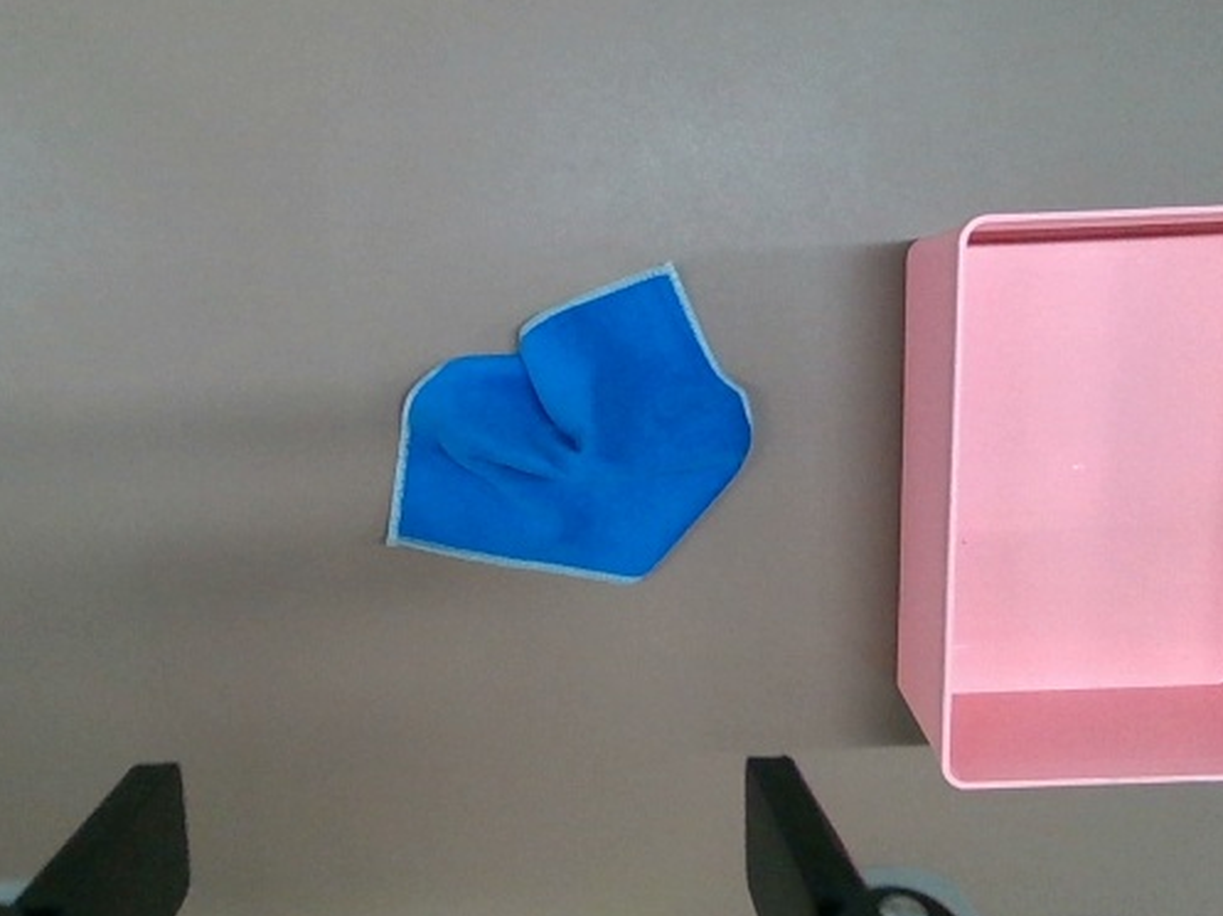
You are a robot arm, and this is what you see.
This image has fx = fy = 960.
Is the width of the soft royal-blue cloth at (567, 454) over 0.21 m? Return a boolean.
false
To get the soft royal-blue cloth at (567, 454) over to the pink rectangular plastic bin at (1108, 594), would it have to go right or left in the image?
right
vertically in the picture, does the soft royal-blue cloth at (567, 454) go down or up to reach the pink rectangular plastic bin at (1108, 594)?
down
